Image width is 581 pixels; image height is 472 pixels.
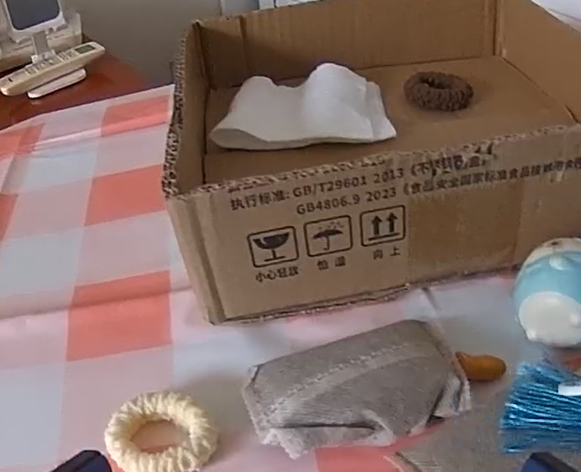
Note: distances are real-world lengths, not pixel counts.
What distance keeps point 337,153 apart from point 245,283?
12.4 centimetres

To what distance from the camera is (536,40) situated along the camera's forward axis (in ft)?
1.376

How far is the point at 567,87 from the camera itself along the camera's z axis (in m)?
0.386

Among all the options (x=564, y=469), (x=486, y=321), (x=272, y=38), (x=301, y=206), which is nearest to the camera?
(x=564, y=469)

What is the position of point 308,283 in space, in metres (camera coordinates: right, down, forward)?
(0.008, 0.022, 0.287)

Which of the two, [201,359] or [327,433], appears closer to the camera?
[327,433]

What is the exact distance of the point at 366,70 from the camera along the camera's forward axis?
0.486m

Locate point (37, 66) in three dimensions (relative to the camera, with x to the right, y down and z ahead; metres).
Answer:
(-0.307, -0.211, 0.701)

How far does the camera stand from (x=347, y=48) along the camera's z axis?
47.5 centimetres

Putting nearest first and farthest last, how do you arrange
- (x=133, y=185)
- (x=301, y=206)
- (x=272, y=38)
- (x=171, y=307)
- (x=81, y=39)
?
(x=301, y=206), (x=171, y=307), (x=133, y=185), (x=272, y=38), (x=81, y=39)

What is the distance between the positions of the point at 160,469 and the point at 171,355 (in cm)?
7.0

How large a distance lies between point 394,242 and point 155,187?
7.32 inches

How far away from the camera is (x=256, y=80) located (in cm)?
44.5

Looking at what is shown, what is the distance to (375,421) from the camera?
0.227 metres

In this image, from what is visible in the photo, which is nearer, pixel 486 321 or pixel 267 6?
pixel 486 321

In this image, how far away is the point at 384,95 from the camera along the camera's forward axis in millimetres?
442

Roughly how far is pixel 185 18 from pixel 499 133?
823 millimetres

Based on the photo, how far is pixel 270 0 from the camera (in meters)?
1.050

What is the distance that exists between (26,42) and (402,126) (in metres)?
0.631

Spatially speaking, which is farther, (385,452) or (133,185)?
(133,185)

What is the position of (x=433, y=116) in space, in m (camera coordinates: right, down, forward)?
(0.094, -0.081, 0.405)

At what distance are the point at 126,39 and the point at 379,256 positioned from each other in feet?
2.874

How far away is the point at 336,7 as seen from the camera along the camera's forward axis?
1.495ft
